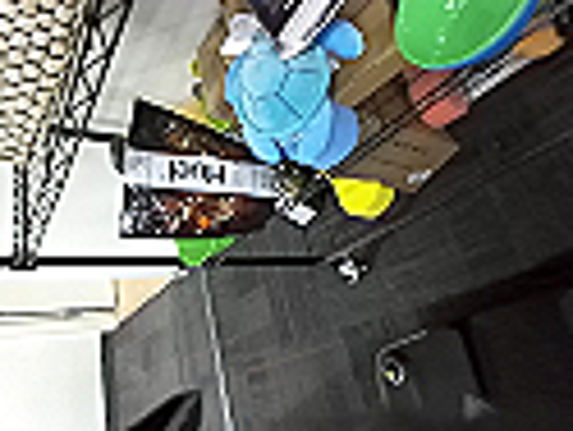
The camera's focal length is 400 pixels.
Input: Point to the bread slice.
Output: No bread slice in this image
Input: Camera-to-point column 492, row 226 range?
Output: 105.8 cm
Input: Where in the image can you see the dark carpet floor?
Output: column 465, row 231
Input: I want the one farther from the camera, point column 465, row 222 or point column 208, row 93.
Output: Point column 465, row 222
